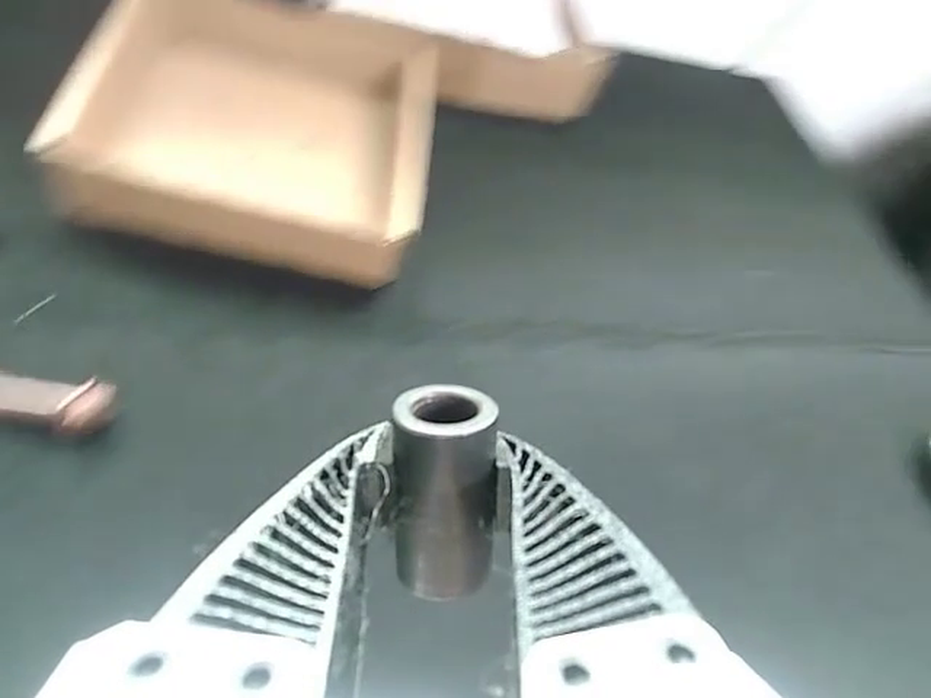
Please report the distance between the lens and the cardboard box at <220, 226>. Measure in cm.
Roughly 32.3 cm.
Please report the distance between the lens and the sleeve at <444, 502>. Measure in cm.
Roughly 12.0 cm.
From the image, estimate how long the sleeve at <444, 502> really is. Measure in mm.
Roughly 42 mm.
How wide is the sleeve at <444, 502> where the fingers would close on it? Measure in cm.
Roughly 1.9 cm.
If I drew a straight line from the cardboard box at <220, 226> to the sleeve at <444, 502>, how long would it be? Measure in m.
Roughly 0.248 m.
